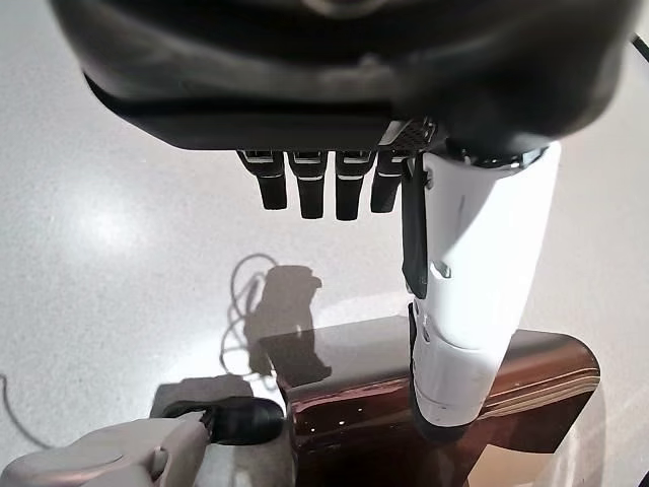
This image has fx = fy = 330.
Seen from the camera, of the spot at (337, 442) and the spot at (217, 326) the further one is the spot at (217, 326).
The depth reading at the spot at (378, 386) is 219 millimeters.
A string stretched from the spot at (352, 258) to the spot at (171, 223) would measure 323 millimeters.
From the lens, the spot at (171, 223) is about 562 millimeters away.
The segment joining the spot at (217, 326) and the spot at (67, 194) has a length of 332 millimeters.
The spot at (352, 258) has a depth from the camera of 616 millimeters.
